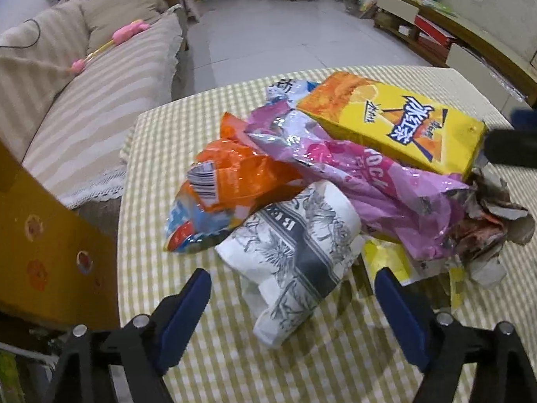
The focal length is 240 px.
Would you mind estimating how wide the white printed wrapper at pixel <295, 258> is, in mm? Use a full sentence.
A grasp on the white printed wrapper at pixel <295, 258> requires a jaw opening of about 66 millimeters.
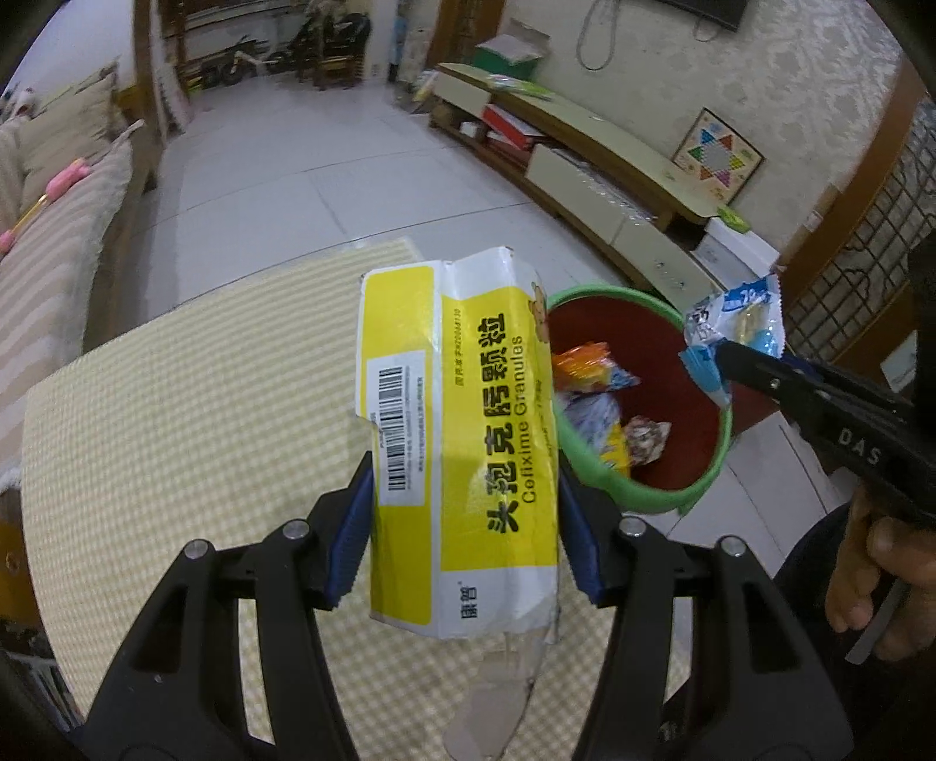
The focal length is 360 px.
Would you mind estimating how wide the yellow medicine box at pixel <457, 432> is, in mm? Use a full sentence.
A grasp on the yellow medicine box at pixel <457, 432> requires a jaw opening of about 52 millimeters.
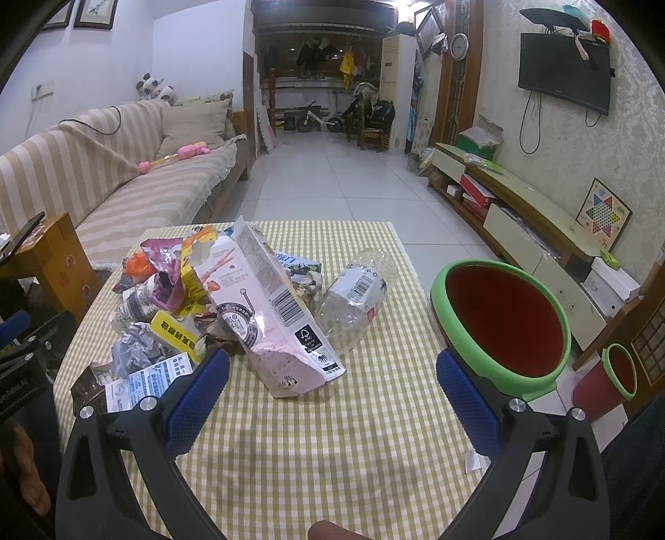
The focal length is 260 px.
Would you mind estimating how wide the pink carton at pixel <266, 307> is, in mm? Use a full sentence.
A grasp on the pink carton at pixel <266, 307> requires a jaw opening of about 60 millimeters.
